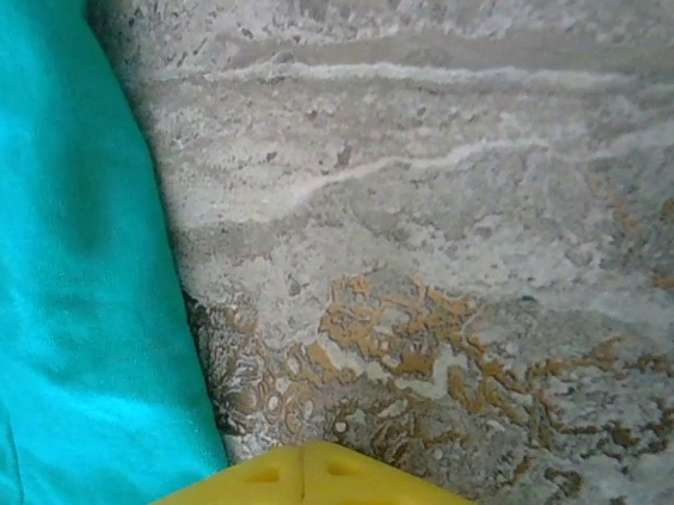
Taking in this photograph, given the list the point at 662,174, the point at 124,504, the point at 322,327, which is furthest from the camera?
the point at 124,504

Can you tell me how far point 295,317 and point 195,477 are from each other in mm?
40

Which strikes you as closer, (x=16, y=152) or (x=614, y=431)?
(x=614, y=431)

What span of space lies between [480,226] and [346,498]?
4.0cm

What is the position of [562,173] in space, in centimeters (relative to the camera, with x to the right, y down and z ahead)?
(2.7, -1.0, 6.9)

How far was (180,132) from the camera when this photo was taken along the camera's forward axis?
0.10m

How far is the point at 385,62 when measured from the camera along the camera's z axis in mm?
78

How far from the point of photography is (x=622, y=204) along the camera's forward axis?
6.6cm

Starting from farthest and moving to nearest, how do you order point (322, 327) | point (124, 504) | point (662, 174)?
point (124, 504) > point (322, 327) > point (662, 174)

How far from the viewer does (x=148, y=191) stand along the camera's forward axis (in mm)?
101

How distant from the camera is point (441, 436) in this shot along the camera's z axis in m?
0.08

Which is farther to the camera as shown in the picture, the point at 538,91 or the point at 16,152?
the point at 16,152

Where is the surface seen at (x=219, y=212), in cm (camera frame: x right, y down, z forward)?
(-2.1, -0.7, 9.7)

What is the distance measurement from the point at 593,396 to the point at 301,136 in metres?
0.06

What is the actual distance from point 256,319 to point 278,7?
5.1 cm

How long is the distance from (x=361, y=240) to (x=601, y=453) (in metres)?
0.04

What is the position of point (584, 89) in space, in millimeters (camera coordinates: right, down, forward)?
(29, -19, 66)

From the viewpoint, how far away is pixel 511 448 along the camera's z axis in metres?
0.08

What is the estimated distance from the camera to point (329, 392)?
9.1 centimetres

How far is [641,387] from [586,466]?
0.51 inches

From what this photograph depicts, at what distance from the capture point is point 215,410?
0.10m

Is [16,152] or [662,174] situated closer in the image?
[662,174]

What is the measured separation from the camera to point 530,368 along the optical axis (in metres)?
0.07
